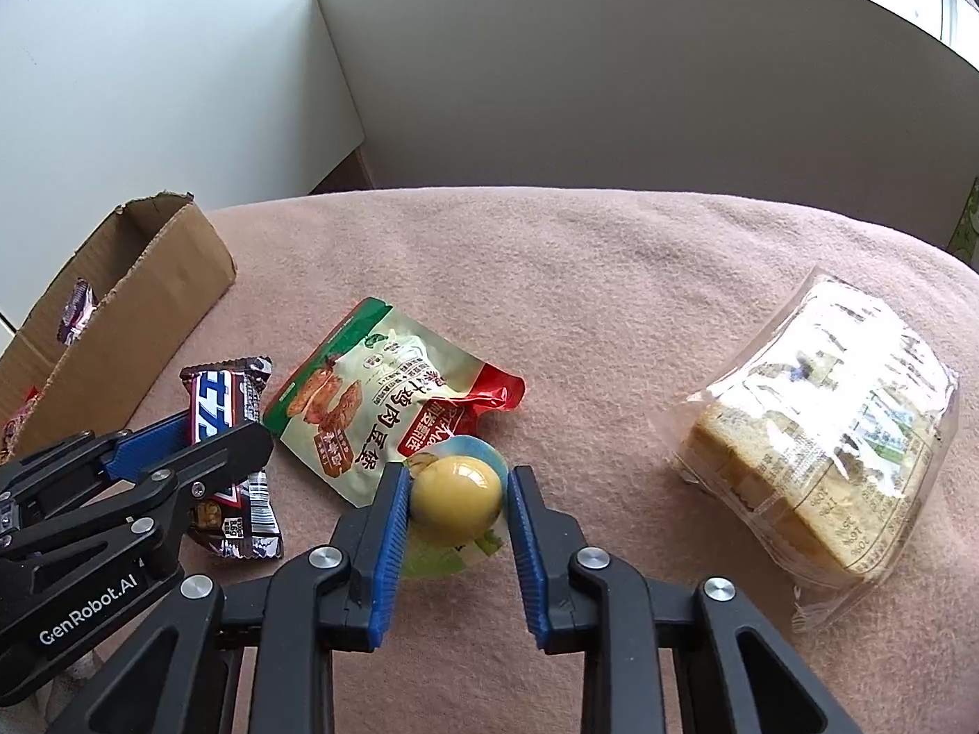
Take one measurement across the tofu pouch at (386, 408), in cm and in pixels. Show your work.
Physical size ≈ 7.2 cm
Edge pixels: (323, 478), (448, 342)
Apparent size = √((448 − 323)² + (478 − 342)²) = 185 px
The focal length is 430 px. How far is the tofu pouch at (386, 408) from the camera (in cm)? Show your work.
Depth = focal length × physical size / apparent size = 430 × 7.2 / 185 = 16.7 cm
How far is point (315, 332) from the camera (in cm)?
20.4
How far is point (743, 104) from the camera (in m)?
0.40
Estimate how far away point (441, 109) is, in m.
0.60
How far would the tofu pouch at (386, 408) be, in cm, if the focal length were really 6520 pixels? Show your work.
Depth = focal length × physical size / apparent size = 6520 × 7.2 / 185 = 253.8 cm
